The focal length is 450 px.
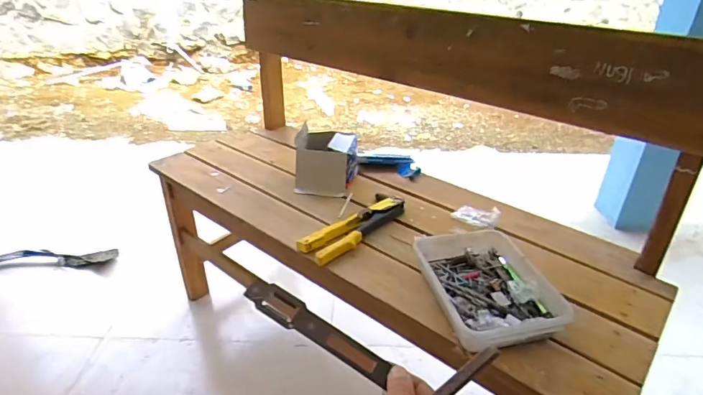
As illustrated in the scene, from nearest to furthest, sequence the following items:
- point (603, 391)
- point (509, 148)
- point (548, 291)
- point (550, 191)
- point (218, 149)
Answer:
point (603, 391) < point (548, 291) < point (218, 149) < point (550, 191) < point (509, 148)

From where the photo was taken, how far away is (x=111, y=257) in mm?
1487

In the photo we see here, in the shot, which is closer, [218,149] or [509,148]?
[218,149]

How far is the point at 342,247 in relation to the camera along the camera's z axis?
31.33 inches

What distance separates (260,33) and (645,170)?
1.28 metres

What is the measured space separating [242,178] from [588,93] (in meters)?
0.74

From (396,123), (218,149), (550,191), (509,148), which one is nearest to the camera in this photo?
(218,149)

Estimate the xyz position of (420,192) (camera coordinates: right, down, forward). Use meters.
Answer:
(0.159, -0.011, 1.043)

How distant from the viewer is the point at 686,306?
1.30 m

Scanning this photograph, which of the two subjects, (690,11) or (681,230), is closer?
(690,11)

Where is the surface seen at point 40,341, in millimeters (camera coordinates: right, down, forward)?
(-823, 382, 1190)

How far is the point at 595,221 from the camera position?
1.69m

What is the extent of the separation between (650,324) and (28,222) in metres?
2.04

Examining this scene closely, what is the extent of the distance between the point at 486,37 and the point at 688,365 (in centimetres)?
96.2

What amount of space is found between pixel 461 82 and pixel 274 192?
0.46 meters

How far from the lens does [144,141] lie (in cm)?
269.4

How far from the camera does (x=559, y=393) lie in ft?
1.86

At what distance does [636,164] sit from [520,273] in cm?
106.2

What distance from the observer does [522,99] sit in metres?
0.79

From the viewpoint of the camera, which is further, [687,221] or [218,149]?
[687,221]

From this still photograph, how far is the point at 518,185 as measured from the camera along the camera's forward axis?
210.0 centimetres

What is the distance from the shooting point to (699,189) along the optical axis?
180.6 cm

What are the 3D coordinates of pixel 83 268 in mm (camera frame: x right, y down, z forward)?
(-858, 228, 1436)
